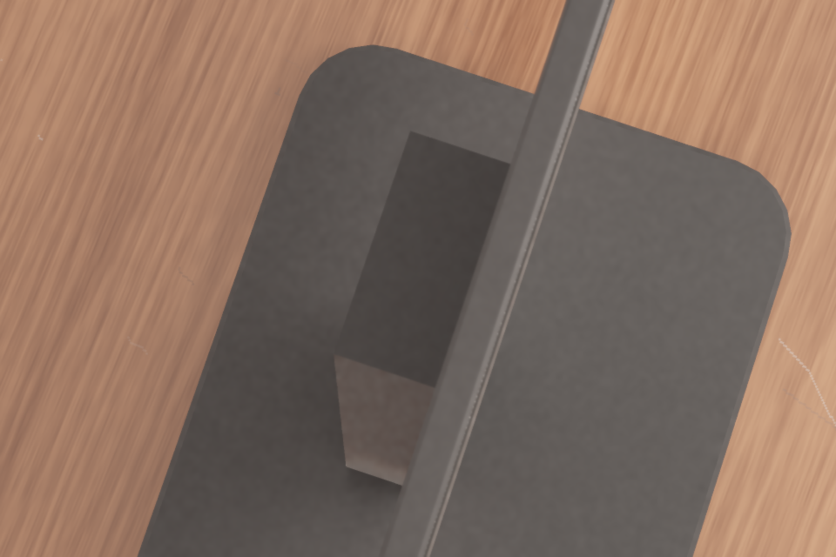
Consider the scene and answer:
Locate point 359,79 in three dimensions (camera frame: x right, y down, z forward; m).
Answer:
(-0.019, -0.066, 0.925)

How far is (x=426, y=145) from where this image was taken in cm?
64.6

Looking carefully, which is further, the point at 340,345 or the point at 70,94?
the point at 70,94

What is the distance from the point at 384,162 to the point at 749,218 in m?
0.122

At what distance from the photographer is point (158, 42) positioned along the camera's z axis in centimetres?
93.6

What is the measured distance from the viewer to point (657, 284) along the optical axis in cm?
91.5

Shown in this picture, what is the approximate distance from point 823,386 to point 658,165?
9.1cm

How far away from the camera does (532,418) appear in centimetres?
90.7

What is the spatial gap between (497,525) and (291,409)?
0.077 meters

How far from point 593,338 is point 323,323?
0.290 feet

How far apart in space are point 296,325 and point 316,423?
0.033 m

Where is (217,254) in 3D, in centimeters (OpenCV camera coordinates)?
(-6.6, -0.8, 92.5)

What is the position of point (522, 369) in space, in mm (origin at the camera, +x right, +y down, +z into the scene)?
(34, 30, 910)

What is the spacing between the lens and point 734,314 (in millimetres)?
914

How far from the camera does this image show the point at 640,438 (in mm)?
907

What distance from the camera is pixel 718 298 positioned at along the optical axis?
91.5 cm

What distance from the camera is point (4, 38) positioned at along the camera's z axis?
935 millimetres

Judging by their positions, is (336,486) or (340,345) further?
(336,486)

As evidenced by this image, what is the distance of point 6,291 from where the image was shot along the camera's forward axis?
3.024 ft

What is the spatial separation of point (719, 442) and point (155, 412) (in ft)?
0.605
